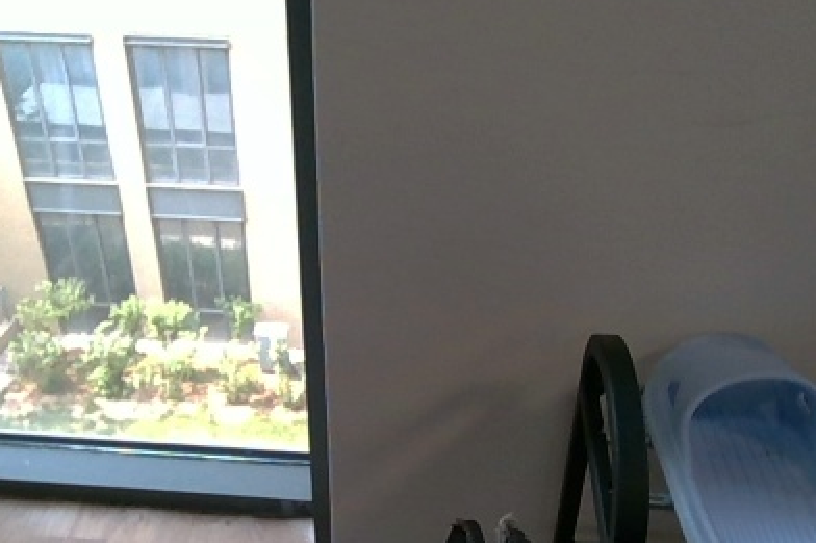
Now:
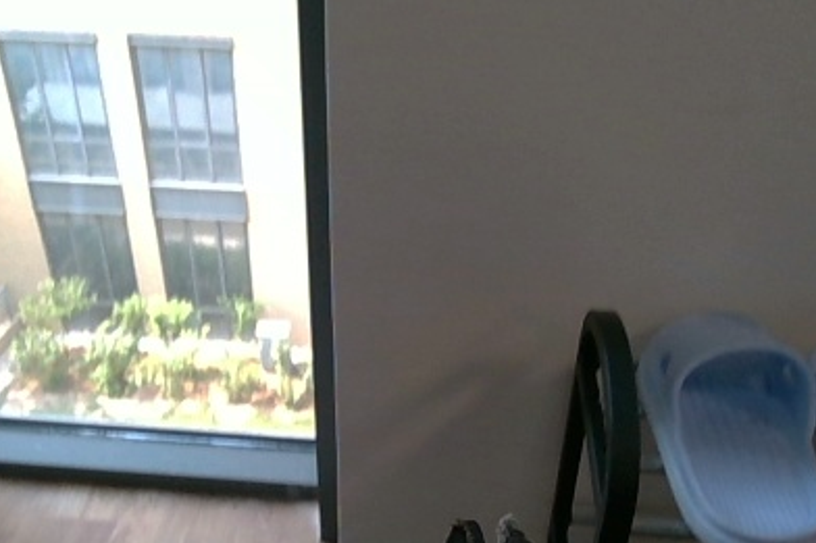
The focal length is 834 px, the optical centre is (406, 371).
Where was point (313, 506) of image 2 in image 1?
[308, 523]
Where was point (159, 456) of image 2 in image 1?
[150, 471]
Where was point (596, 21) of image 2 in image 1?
[600, 32]
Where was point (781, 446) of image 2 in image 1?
[797, 481]
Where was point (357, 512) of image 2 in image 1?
[351, 535]
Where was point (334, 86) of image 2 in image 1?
[323, 100]
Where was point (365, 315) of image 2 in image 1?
[358, 337]
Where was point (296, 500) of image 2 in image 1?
[291, 516]
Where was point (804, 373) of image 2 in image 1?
out of view
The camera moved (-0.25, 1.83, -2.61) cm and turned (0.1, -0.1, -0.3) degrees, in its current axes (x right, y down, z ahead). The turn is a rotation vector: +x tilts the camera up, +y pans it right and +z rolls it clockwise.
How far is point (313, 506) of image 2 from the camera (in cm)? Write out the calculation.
Same point in image 1: (308, 523)
Lens distortion: small
Without the rotation = (308, 523) rotated by (-0.1, 0.1, 0.3) degrees = (309, 524)
Disparity in y = 524 − 506 = 18 px
Pixels from centre = 524 − 371 = 153 px
Depth = (focal length × move down − pixels from centre × move ahead) / disparity = (834 × 1.83 − 153 × (-2.61)) / 18 = (1526.22 − (-399.33)) / 18 = 1925.55 / 18 = 107.0 cm
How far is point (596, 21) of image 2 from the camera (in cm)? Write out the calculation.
Same point in image 1: (600, 32)
Lens distortion: small
Without the rotation = (600, 32) rotated by (-0.1, 0.1, 0.3) degrees = (603, 35)
Disparity in y = 35 − 21 = 14 px
Pixels from centre = 35 − 371 = -336 px
Depth = (focal length × move down − pixels from centre × move ahead) / disparity = (834 × 1.83 − (-336) × (-2.61)) / 14 = (1526.22 − 876.96) / 14 = 649.26 / 14 = 46.4 cm
